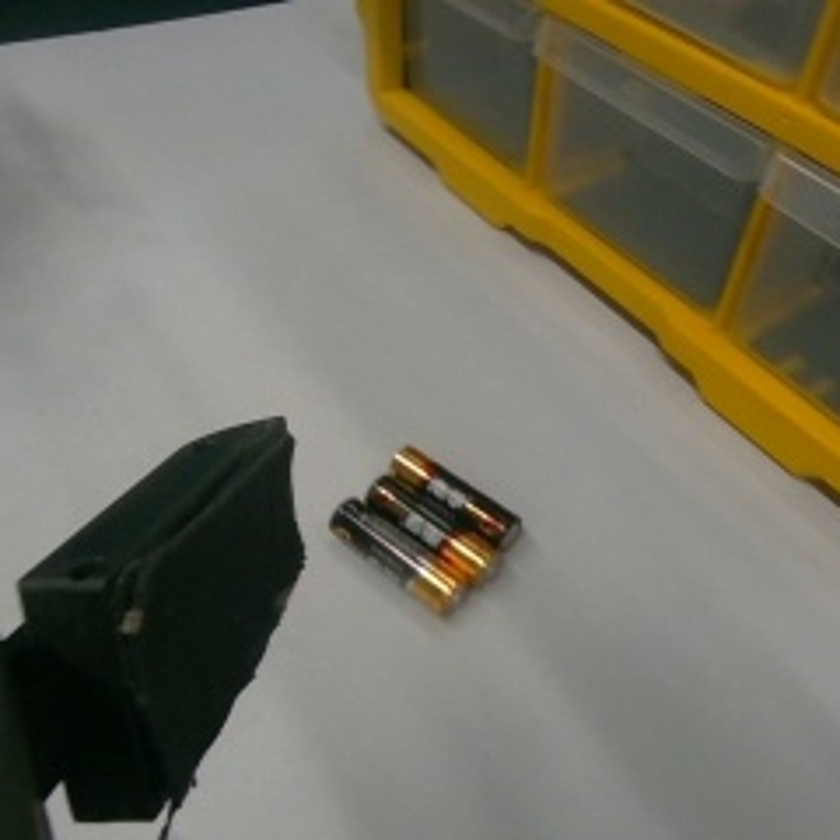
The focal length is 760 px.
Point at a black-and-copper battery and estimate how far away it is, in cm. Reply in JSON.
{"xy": [379, 540], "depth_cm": 24.2}
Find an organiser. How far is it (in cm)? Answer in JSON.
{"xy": [652, 173], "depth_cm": 30.1}
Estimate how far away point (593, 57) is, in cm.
29.0
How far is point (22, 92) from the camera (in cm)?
43.3
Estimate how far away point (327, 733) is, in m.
0.212
